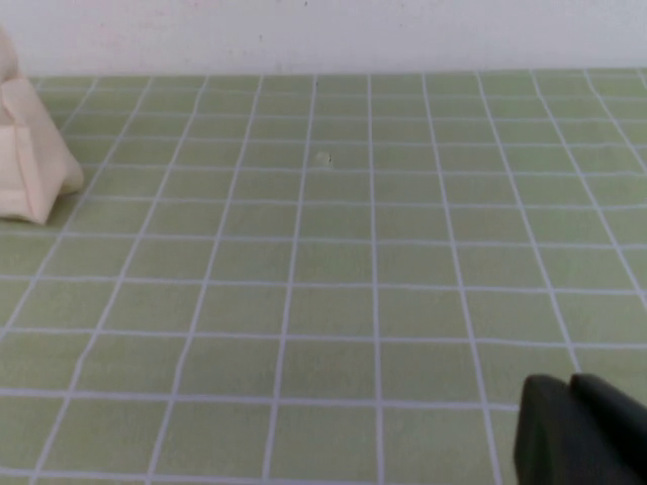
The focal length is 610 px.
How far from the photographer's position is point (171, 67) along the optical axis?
56.8 centimetres

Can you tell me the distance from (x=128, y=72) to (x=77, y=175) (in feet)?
0.670

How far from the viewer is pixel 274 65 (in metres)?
0.566

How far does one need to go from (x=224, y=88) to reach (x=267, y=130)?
0.086 metres

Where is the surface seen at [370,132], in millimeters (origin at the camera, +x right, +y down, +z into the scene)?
(44, -92, 482)

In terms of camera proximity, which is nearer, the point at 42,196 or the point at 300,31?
the point at 42,196

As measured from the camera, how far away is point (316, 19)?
540 mm

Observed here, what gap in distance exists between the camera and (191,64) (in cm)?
56.6

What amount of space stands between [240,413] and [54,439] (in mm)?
81

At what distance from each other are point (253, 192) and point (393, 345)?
0.160 meters

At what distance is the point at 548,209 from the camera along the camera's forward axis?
402 mm

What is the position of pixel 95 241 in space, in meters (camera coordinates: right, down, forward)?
(-0.135, -0.005, 0.375)

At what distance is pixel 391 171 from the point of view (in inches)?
17.28

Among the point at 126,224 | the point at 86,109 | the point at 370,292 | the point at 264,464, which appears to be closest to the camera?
the point at 264,464

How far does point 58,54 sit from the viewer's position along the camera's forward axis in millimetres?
560

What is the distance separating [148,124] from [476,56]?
0.988ft

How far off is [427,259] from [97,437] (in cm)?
20.3

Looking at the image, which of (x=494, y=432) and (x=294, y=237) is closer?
(x=494, y=432)

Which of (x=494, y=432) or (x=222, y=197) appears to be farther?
(x=222, y=197)

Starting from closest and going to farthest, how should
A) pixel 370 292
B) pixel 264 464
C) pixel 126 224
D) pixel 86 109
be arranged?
1. pixel 264 464
2. pixel 370 292
3. pixel 126 224
4. pixel 86 109

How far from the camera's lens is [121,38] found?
1.809ft

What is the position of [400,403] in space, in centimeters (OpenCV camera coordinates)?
(4.0, 7.2, 28.5)

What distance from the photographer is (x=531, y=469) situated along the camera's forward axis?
10.7 cm
